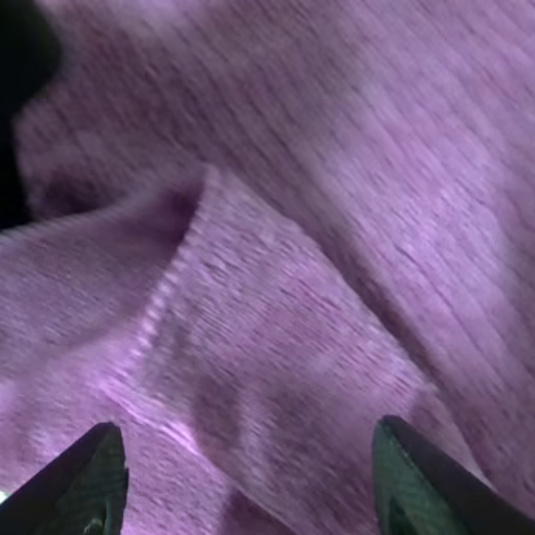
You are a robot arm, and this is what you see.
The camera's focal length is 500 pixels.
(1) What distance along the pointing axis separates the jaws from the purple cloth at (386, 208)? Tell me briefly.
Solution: The purple cloth at (386, 208): 0.077 m.
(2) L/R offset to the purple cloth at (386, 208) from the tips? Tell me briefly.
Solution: About 0.045 m right, I think.
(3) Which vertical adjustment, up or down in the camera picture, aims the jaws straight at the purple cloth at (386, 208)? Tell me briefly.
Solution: Up, in the image.
